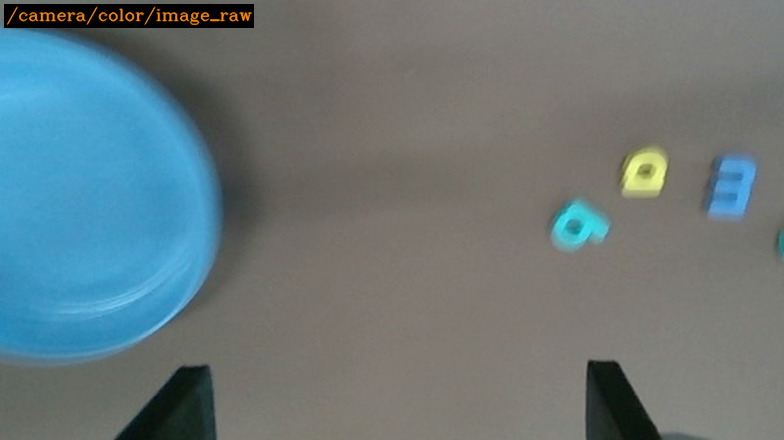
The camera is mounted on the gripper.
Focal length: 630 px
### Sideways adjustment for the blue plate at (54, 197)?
Left 21.6 cm.

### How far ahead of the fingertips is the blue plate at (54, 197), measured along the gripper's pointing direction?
20.0 cm.

